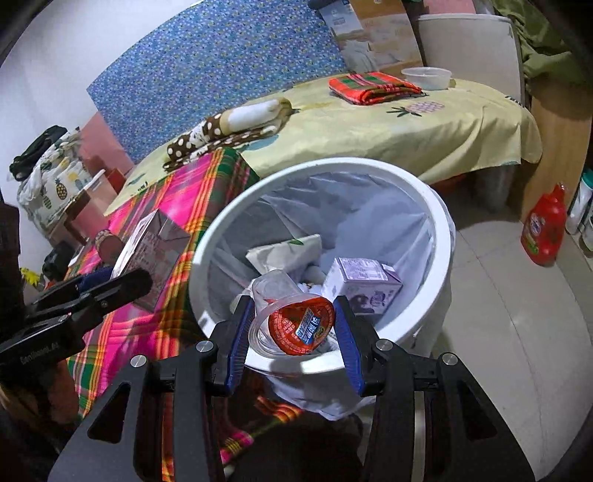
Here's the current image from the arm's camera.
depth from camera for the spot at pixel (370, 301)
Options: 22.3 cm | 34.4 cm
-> 22.3 cm
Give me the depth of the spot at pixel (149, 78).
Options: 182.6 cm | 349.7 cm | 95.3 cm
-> 95.3 cm
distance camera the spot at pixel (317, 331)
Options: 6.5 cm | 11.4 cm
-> 11.4 cm
